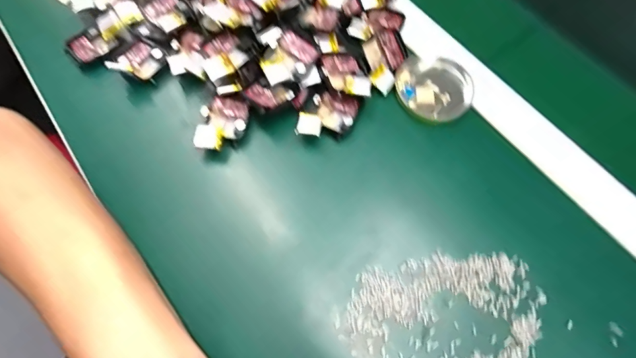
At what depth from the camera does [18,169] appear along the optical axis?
22.8cm

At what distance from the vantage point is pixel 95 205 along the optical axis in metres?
0.24

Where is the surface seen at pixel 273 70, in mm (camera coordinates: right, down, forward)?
(-36, -87, 301)

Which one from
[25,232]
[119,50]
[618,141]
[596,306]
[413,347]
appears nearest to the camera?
[25,232]

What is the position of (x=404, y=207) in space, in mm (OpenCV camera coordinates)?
(77, 25, 334)

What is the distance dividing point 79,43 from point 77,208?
19.4cm

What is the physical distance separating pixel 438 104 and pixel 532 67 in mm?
573

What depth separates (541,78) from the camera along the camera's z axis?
0.76 meters

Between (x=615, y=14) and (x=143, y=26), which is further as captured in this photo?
(x=615, y=14)

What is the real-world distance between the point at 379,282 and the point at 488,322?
3.04 inches

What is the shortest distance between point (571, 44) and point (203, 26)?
2.328 ft

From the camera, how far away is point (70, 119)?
340 mm

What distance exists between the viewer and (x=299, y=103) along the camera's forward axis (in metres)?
0.32

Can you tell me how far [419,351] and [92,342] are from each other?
0.20m

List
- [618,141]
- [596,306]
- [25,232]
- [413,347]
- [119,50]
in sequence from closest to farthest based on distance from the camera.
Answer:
[25,232], [413,347], [596,306], [119,50], [618,141]

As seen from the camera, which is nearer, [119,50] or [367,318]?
[367,318]

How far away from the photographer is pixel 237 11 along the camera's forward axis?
0.32m

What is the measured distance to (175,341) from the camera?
0.681 feet

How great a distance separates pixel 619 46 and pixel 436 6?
0.67 meters

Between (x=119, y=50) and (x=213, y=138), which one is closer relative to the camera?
(x=213, y=138)

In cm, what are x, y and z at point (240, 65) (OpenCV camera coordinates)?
(-6.4, -9.4, 31.2)

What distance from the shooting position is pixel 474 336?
0.25m

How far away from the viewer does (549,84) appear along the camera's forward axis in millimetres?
754
